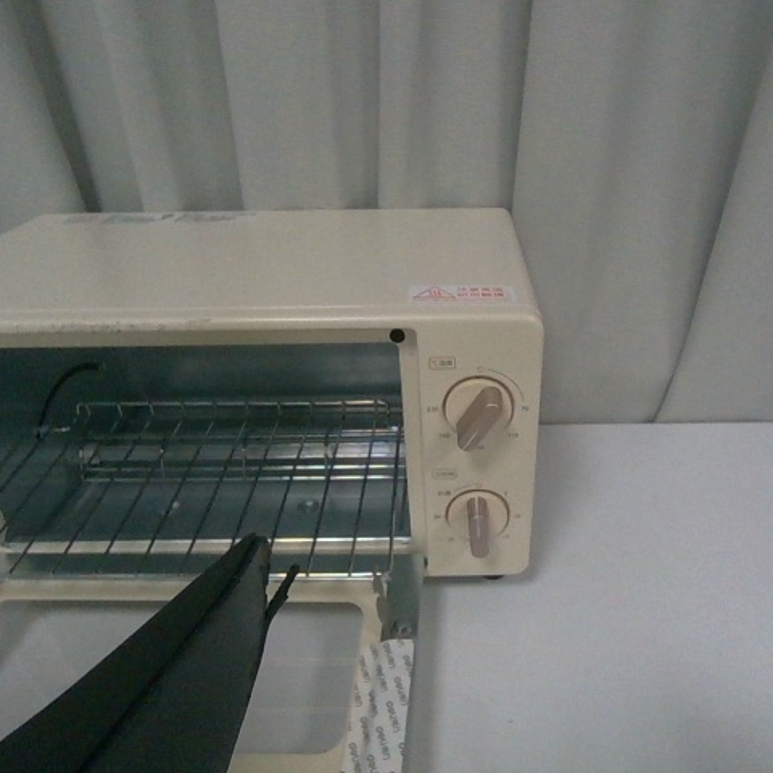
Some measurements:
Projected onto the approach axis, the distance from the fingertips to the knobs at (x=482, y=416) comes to 20.1 centimetres.
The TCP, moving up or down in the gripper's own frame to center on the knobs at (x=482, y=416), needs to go 10.3 centimetres down.
